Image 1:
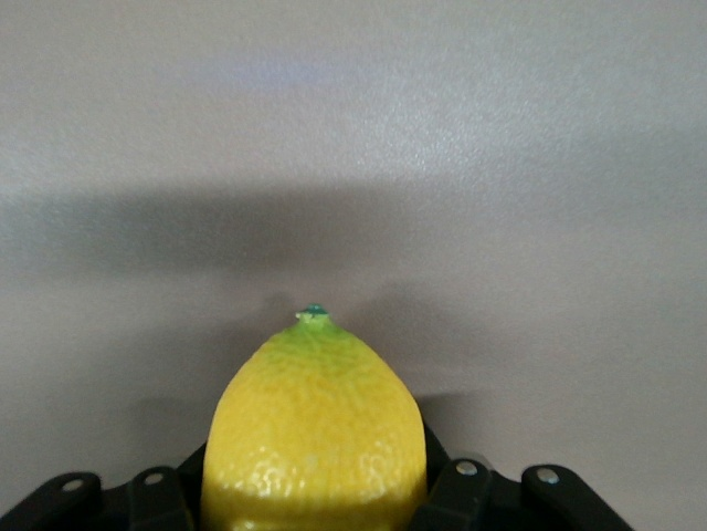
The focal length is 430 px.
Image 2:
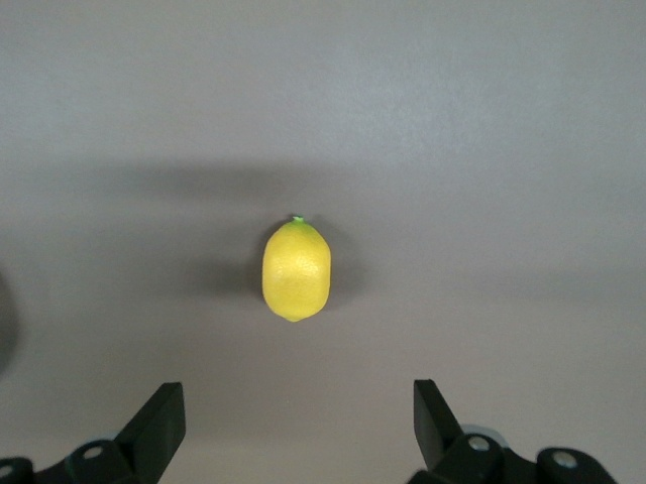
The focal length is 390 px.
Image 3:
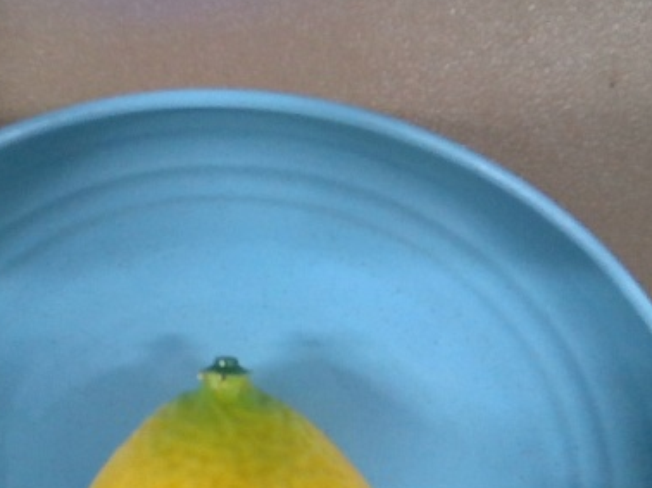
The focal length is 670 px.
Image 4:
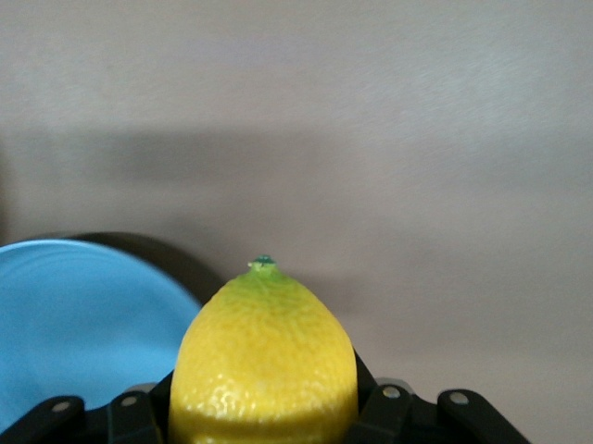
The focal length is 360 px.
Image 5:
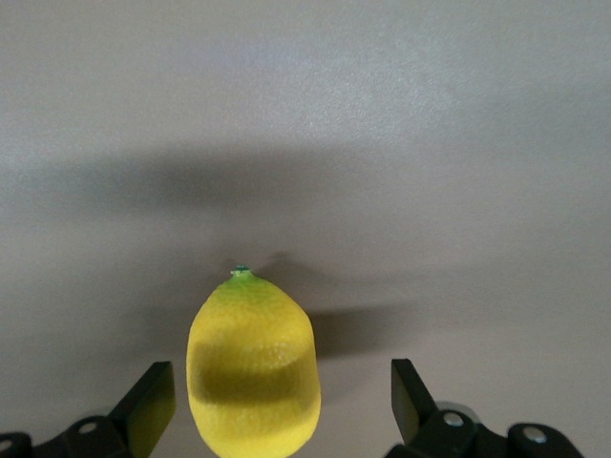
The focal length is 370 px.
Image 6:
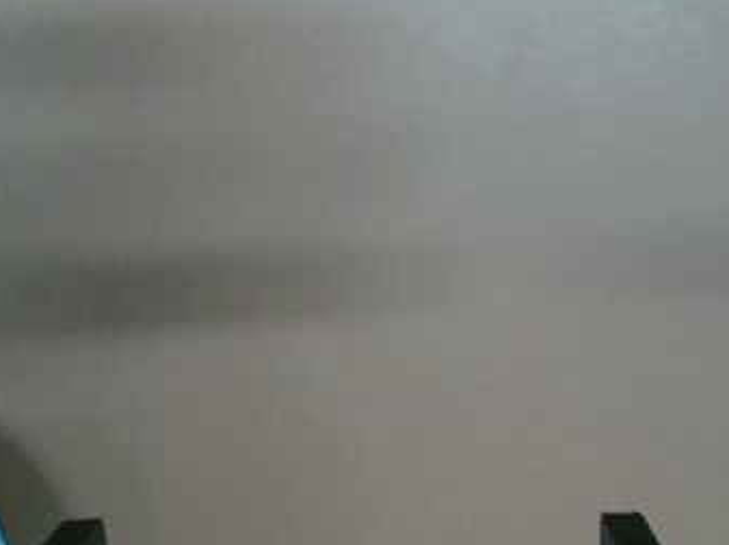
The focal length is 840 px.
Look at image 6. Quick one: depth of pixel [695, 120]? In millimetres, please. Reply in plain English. The camera is 343 mm from pixel [695, 120].
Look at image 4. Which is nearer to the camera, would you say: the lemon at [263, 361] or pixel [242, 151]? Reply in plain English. The lemon at [263, 361].
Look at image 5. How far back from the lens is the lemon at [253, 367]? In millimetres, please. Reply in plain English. It's 148 mm away.
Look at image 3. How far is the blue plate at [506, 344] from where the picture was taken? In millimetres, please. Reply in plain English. About 135 mm from the camera.
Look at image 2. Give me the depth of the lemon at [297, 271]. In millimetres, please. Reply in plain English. I'd say 320 mm.
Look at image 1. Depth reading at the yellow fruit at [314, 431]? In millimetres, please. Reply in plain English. It's about 96 mm away.
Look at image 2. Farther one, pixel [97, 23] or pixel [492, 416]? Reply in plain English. I think pixel [492, 416].
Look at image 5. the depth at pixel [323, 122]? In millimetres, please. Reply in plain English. Somewhere near 175 mm.
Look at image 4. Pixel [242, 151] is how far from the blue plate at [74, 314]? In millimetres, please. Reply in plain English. Approximately 158 mm.
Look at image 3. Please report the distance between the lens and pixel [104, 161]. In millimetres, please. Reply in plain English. Depth: 121 mm.
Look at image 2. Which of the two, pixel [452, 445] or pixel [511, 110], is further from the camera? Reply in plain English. It's pixel [511, 110].
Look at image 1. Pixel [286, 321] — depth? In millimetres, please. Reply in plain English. It's 153 mm away.
